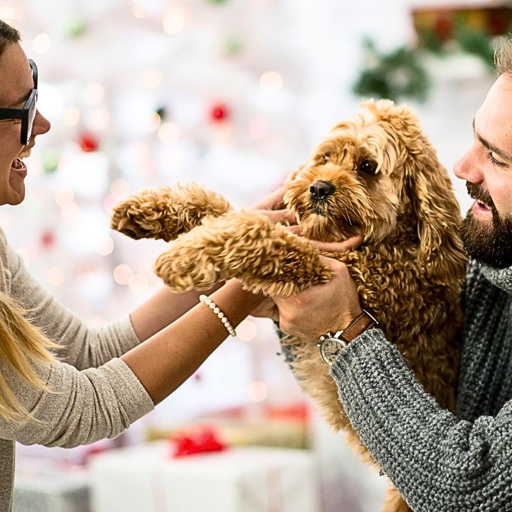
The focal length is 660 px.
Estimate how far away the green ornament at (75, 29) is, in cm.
398.4
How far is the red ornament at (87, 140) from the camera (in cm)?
403.9
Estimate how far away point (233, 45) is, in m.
3.643
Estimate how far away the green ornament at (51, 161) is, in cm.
402.3
